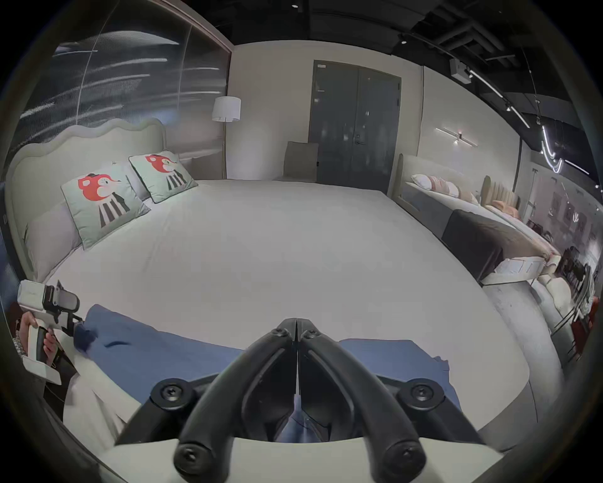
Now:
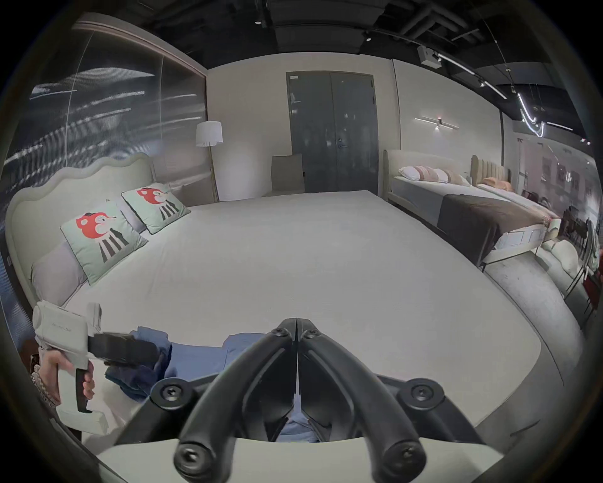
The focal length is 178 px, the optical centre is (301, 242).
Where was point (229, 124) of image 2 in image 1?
[248, 103]
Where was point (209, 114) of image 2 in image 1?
[230, 90]
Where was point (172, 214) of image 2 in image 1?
[178, 185]
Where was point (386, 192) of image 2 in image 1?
[395, 196]
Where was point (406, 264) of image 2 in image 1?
[417, 273]
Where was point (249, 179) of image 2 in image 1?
[260, 160]
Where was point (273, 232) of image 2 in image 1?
[284, 218]
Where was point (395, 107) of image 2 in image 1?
[418, 114]
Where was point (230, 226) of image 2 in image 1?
[239, 205]
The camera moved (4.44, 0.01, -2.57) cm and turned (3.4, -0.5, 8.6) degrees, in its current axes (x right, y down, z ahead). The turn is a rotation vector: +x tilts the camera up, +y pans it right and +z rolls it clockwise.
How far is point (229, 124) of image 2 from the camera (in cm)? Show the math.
In image 1: (248, 103)
Lens distortion: too large to triangulate
Depth ~ 238.2 cm
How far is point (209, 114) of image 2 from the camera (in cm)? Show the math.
In image 1: (230, 90)
Lens distortion: too large to triangulate
Depth ~ 227.0 cm
